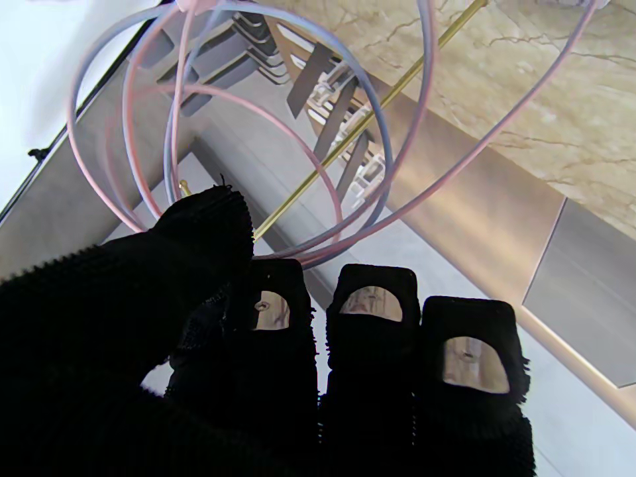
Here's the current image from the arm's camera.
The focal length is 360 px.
(1) What's the additional depth of the surface at (365, 112) compared with the surface at (586, 450), in centimetres? Round it.
Solution: 20
(2) Determine the distance from the surface at (585, 87) to the surface at (586, 450). (in centimetres) Round it.
Solution: 37
(3) Quick check: how far is the surface at (220, 110) from the surface at (624, 123), in centimetres? Round it.
Solution: 67
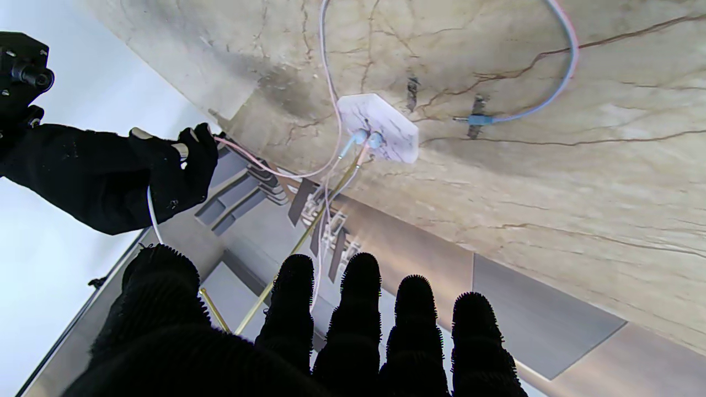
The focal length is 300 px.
(4) What's the additional depth of the plug at (475, 118) compared with the surface at (666, 79), in centimetres? Round it.
Solution: 9
(5) Determine the distance from the plug at (475, 118) to the surface at (73, 295). (in centimetres) Round it.
Solution: 209
(6) Quick check: how far is the surface at (62, 46) from the surface at (641, 259), in centimetres? Round it.
Solution: 177
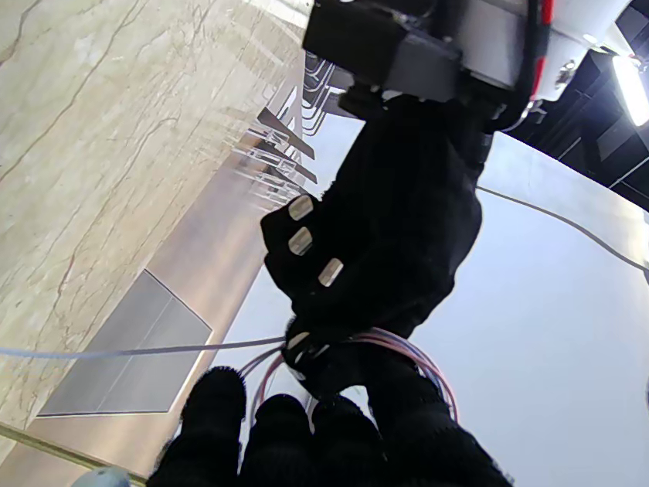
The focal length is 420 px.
(7) What's the additional depth of the surface at (274, 268) compared with the surface at (450, 33), in centimetres? Round it.
Solution: 6
(8) Determine the distance from the surface at (152, 331) to the surface at (450, 33). (in centimetres) Round it.
Solution: 53
(9) Quick check: how far is the surface at (537, 219) from the surface at (463, 352), in centimetres? Round it.
Solution: 54
